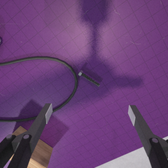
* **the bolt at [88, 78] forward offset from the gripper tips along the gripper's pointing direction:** 6.5 cm
